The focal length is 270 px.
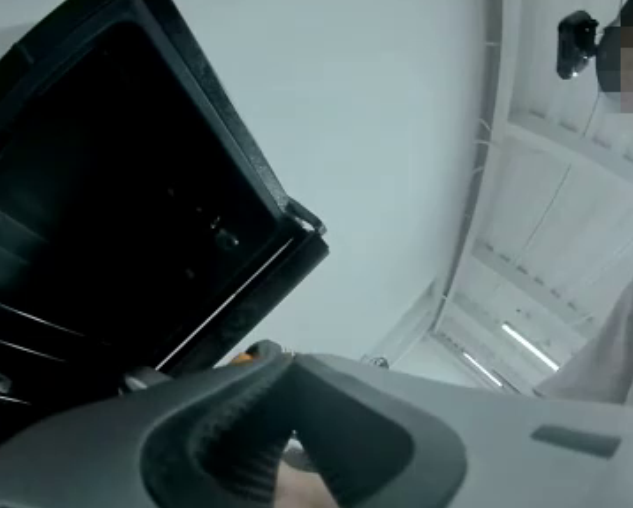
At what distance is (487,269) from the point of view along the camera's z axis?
3069 mm

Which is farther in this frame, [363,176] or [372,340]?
[372,340]

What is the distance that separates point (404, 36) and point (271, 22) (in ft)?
1.927

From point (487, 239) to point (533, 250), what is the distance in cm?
57.9

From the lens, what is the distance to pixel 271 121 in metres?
0.699

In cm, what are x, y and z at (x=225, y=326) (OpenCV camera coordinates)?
(-12.7, 10.4, 35.8)

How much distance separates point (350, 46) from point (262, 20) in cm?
33.0

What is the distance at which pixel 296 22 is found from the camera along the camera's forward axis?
54.5 centimetres

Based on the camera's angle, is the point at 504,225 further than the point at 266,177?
Yes

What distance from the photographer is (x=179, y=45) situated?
15.9 centimetres

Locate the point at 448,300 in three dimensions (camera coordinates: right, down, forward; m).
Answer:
(2.279, 0.816, 4.412)

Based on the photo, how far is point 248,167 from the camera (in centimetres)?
28.0

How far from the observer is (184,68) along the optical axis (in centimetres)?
17.4

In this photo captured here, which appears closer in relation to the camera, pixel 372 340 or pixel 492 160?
pixel 492 160

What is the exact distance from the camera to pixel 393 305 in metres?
2.715

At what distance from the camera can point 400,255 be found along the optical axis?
6.580 feet

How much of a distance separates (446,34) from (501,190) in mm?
1715
